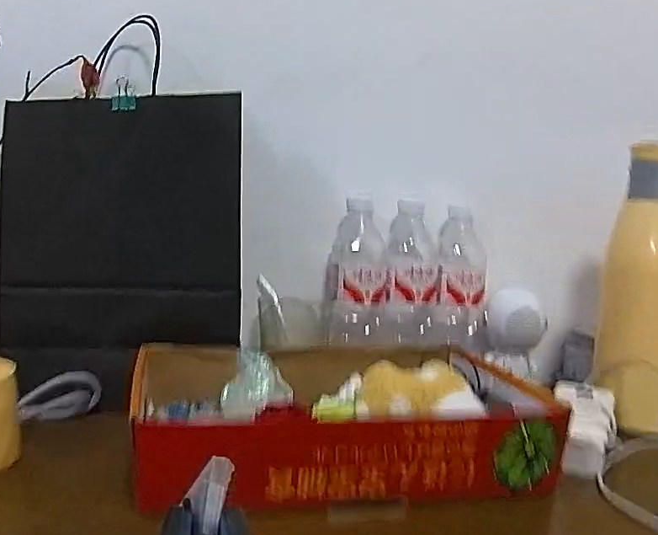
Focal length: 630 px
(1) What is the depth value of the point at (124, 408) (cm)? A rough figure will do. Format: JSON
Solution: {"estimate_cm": 60}
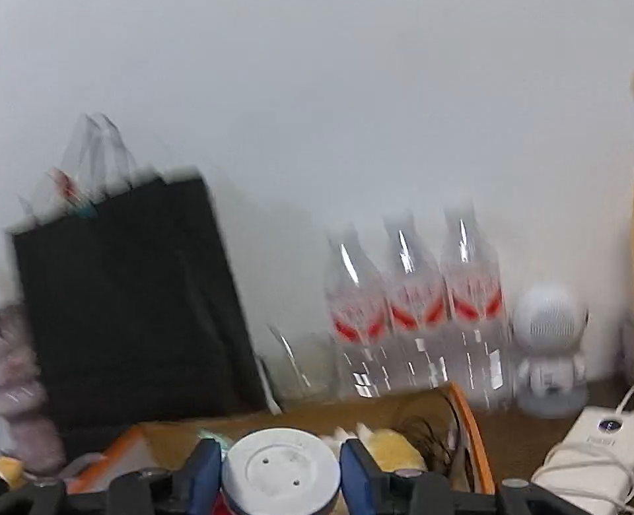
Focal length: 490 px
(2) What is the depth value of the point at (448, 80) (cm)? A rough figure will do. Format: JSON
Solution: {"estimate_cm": 50}
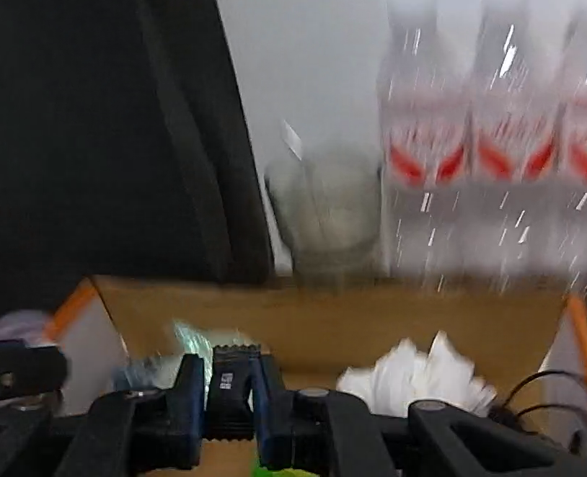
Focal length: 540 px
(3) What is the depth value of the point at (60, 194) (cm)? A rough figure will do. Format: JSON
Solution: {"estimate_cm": 37}
